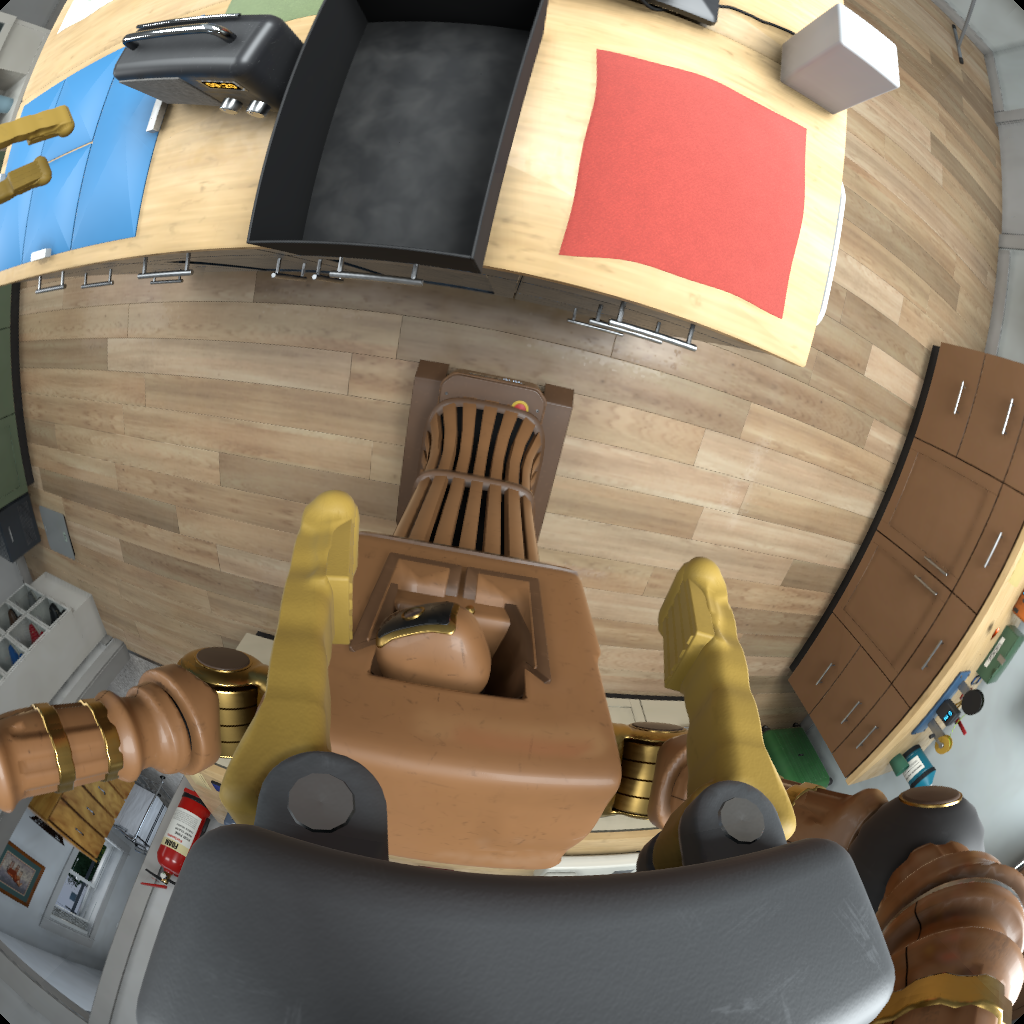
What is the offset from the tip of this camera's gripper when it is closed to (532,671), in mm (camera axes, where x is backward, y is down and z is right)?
(-260, 137, 17)

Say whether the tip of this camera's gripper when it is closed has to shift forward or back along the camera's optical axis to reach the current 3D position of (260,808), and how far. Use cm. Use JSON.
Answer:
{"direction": "back", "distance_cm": 9.4}

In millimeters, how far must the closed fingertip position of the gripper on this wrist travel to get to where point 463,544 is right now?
497

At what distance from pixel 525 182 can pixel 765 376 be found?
1253 millimetres

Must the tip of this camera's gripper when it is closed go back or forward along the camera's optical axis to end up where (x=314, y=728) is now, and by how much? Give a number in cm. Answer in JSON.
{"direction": "back", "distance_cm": 7.7}

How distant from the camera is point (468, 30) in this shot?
283 millimetres

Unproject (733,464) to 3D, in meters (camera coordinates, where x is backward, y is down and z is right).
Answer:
(-1.423, -0.173, 0.805)

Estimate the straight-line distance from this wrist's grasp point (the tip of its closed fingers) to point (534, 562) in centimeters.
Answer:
45.6

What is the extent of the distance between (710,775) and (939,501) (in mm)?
1946

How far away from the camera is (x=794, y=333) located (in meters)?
0.456

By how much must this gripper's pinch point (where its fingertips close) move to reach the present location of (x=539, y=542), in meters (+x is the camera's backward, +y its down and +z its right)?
(-1.411, 0.093, 0.096)

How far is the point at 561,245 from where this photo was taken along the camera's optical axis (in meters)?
0.420

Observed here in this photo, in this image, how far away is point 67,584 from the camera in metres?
1.648

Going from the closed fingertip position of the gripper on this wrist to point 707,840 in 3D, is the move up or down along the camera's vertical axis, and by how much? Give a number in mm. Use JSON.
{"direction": "down", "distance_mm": 34}

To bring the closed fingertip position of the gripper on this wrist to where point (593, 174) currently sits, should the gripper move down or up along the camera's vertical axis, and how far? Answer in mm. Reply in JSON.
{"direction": "up", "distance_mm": 400}

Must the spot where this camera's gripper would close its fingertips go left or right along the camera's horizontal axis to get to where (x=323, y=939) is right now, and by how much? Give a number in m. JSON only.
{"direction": "left", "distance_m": 0.019}

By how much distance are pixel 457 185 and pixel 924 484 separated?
6.371ft

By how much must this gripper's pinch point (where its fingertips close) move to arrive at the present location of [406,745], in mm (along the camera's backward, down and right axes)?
(-157, 163, -83)

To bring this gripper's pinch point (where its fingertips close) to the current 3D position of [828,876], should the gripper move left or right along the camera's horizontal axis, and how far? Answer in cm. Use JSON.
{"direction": "right", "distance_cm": 3.8}

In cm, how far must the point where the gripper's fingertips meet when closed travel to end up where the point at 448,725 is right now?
24.7
